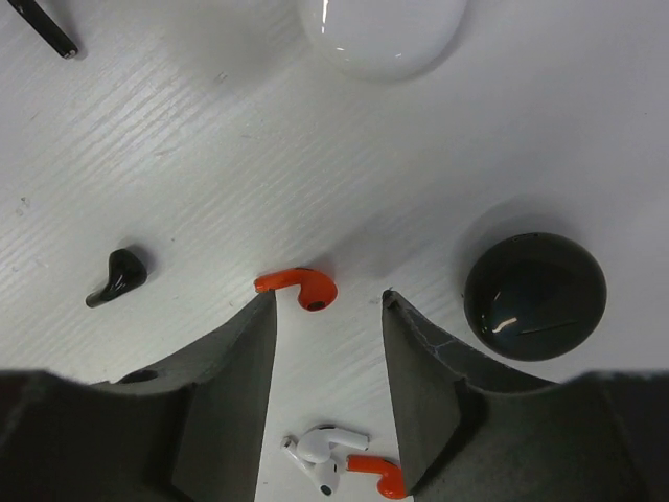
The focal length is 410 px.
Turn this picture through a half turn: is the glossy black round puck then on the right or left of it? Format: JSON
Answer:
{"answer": "left"}
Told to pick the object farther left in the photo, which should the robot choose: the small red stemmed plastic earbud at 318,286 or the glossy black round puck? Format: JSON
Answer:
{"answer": "the small red stemmed plastic earbud"}
